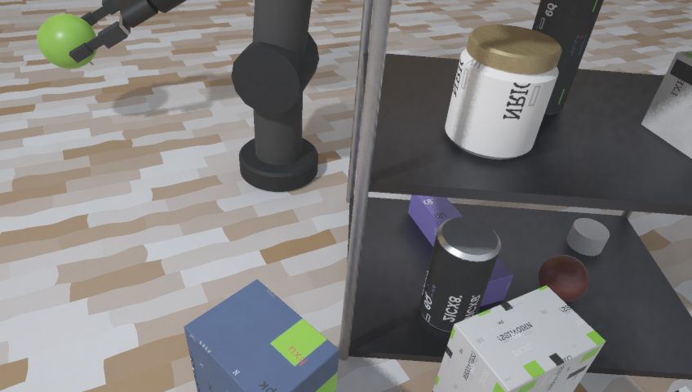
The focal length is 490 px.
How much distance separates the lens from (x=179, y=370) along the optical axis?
0.508 meters

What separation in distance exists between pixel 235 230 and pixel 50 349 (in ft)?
0.837

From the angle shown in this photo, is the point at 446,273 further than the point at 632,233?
No

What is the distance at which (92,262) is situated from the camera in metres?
0.617

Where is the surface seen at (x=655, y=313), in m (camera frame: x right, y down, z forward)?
(0.381, 0.144, 0.601)

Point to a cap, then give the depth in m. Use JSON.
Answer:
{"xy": [587, 237], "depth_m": 0.662}

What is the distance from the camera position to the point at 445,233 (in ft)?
1.662

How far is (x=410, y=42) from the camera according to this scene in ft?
4.321

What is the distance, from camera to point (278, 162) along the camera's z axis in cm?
75.0

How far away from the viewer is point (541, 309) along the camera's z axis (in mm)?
393

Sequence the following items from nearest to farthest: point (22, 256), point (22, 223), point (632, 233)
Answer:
1. point (22, 256)
2. point (22, 223)
3. point (632, 233)

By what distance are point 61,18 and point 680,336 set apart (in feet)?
3.008

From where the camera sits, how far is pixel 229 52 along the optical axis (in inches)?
46.26

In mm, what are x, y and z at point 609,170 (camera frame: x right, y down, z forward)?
(232, -23, 429)

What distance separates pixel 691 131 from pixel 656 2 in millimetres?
1755

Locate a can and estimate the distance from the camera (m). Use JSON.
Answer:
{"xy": [459, 271], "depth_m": 0.495}

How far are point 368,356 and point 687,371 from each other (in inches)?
13.85

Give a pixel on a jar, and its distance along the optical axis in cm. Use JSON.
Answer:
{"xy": [502, 91], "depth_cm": 38.6}

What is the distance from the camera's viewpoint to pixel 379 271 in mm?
625

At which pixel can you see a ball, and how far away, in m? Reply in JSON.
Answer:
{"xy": [565, 277], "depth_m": 0.572}

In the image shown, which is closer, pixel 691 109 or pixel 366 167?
pixel 366 167
